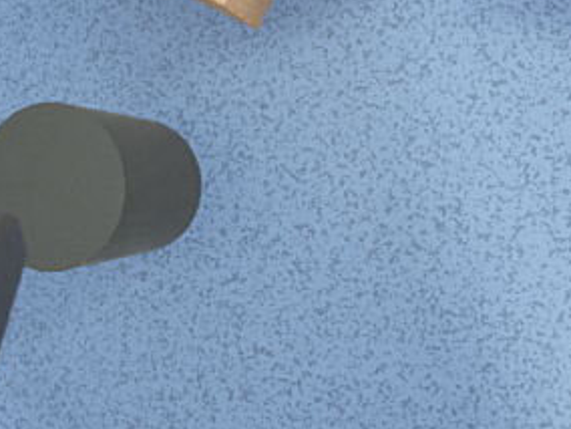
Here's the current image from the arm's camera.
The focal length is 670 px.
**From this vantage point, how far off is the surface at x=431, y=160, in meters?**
0.279 m, roughly.

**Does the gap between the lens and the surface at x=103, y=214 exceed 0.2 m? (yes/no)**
yes

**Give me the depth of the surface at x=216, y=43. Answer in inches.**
That's 11.9 in.

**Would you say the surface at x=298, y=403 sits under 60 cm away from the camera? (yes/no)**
yes

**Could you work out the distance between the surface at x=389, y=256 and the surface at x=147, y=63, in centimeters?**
Around 14.2 cm, point to point.

